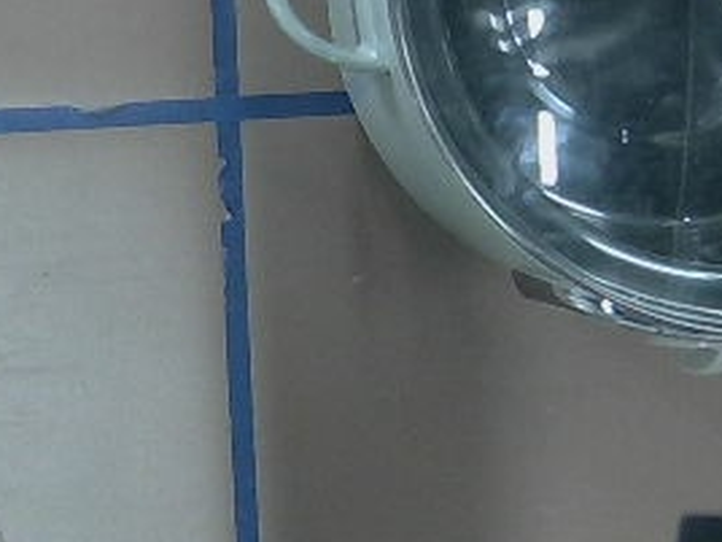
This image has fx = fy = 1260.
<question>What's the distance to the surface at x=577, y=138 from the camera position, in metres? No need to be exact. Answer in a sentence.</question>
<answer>The camera is 0.48 metres from the surface at x=577, y=138.</answer>
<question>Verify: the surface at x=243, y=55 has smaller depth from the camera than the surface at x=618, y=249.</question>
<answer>no</answer>
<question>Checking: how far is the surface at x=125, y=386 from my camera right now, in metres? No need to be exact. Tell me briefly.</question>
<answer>0.52 metres from the camera.</answer>
